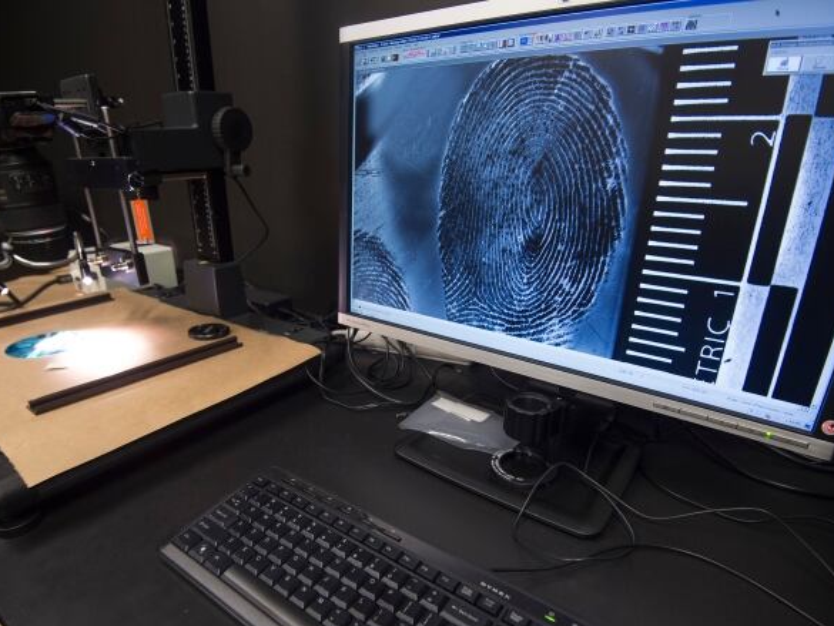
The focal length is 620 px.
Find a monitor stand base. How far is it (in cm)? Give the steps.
Location: (551, 498)
Opposite edges: (397, 455), (622, 492)
Span in pixels = √((622 - 397)² + (492 - 455)²) = 228 px
Actual span ≈ 22.3 cm
Depth = focal length × actual span / span in pixels = 620 × 22.3 / 228 = 60.6 cm
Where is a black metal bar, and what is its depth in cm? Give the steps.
Location: (130, 375)
Opposite edges: (30, 409), (235, 341)
Span in pixels = √((235 - 30)² + (409 - 341)²) = 216 px
Actual span ≈ 24.9 cm
Depth = focal length × actual span / span in pixels = 620 × 24.9 / 216 = 71.5 cm
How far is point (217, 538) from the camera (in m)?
0.52
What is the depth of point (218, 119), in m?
0.83
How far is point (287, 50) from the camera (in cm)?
97.7
